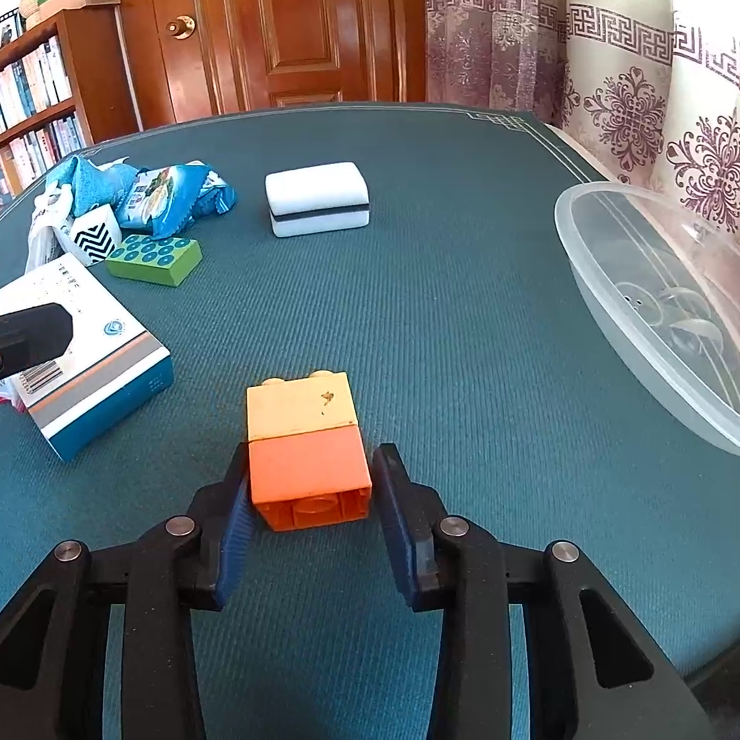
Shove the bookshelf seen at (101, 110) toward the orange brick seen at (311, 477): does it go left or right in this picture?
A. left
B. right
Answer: B.
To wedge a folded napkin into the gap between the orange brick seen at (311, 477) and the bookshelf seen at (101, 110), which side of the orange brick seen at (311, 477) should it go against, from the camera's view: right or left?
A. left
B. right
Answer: A.
